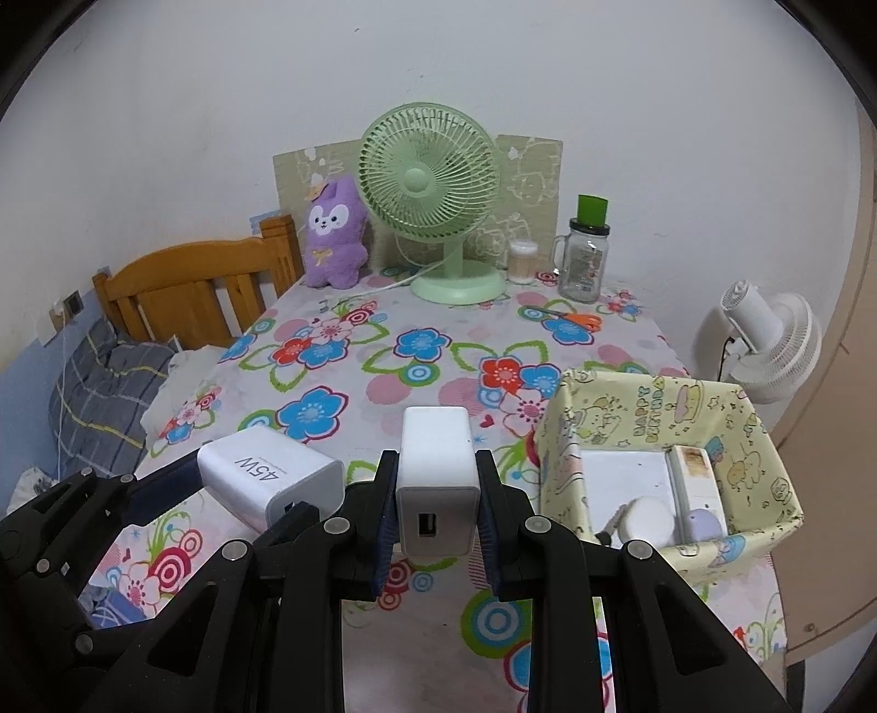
### As seen in the photo, which lies farther from the camera: the yellow paper-wrapped box at (595, 409) or the smaller white charger at (437, 479)? Use a full sentence.
Of the two, the yellow paper-wrapped box at (595, 409) and the smaller white charger at (437, 479), the farther is the yellow paper-wrapped box.

### What's the straight distance from the smaller white charger at (437, 479) over to the yellow paper-wrapped box at (595, 409)? Round it. Use a full sentence.
The distance from the smaller white charger at (437, 479) to the yellow paper-wrapped box at (595, 409) is 21 cm.

